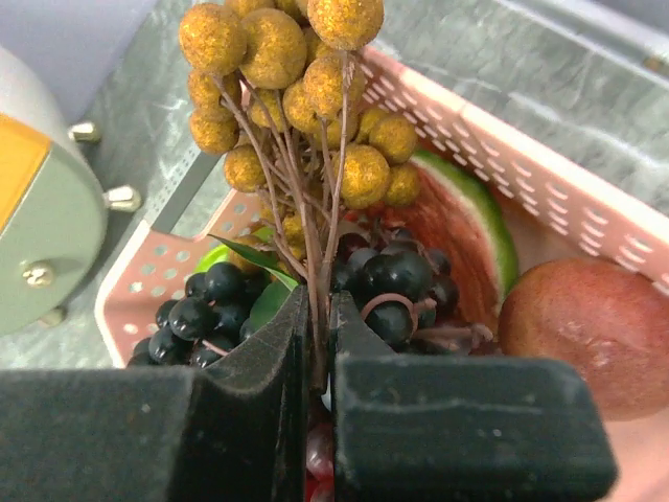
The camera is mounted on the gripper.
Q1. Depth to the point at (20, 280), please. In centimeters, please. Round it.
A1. 34

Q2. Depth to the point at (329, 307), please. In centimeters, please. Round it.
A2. 14

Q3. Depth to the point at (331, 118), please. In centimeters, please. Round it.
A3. 15

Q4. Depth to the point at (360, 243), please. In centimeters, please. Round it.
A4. 18

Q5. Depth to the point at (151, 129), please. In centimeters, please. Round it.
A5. 40

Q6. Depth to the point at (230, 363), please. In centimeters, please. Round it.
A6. 8

